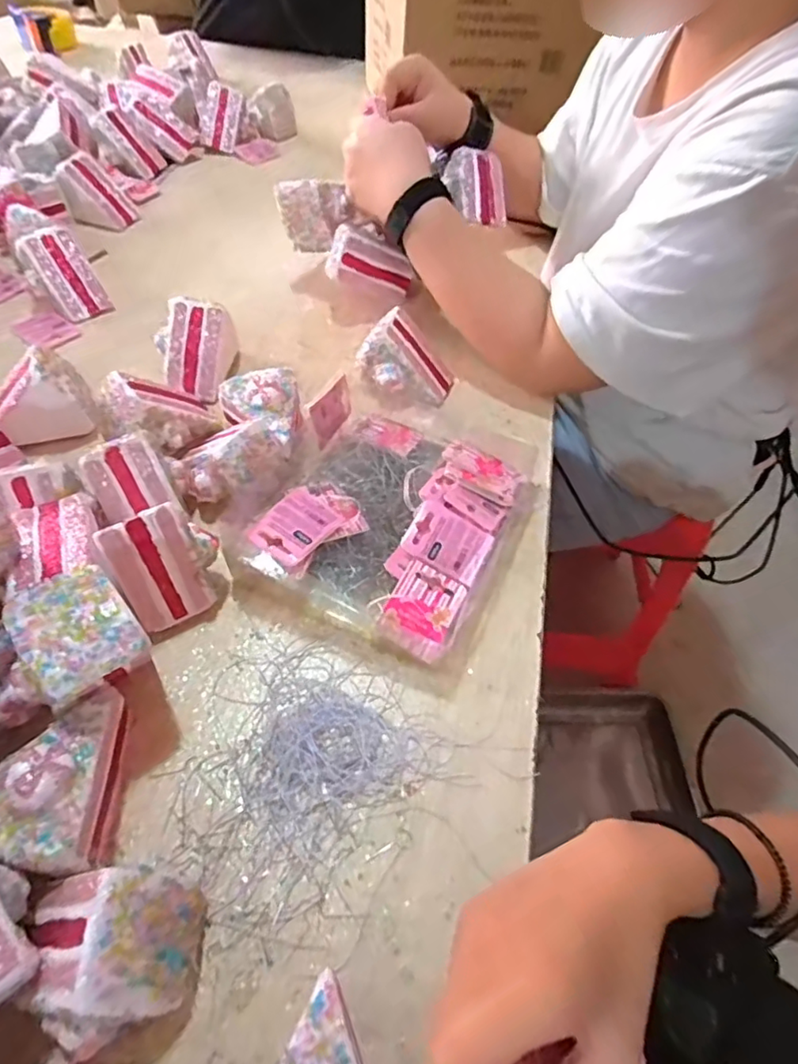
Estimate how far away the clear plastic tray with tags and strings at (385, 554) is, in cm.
44.5
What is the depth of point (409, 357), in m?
0.504
